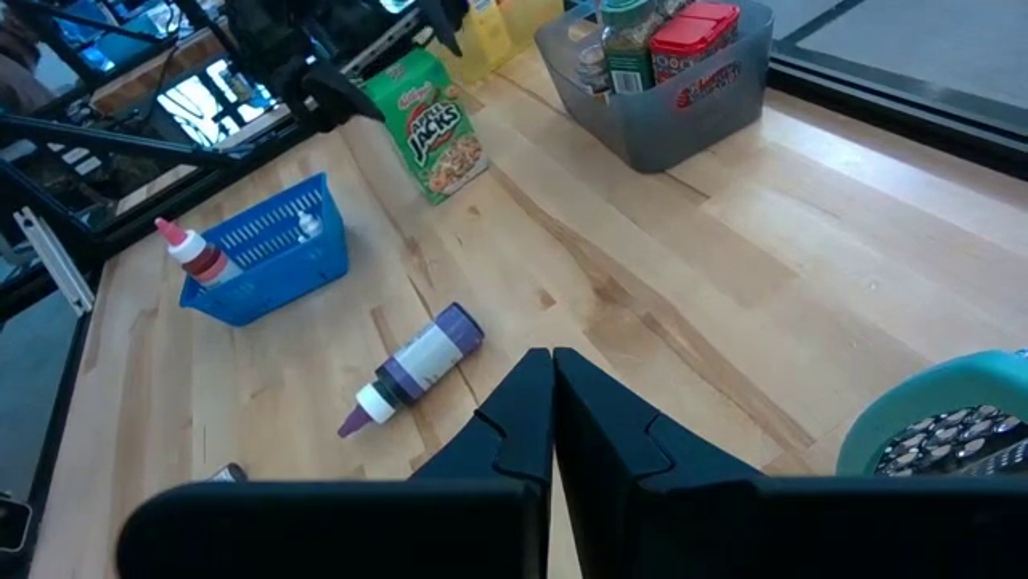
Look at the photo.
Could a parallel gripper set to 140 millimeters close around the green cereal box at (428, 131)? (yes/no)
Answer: yes
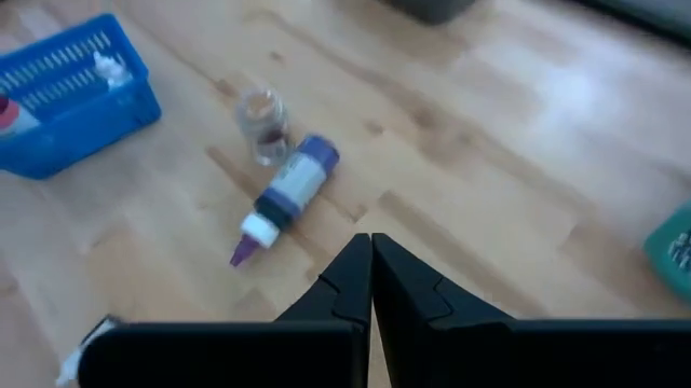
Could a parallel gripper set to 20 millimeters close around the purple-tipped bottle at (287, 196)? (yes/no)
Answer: no
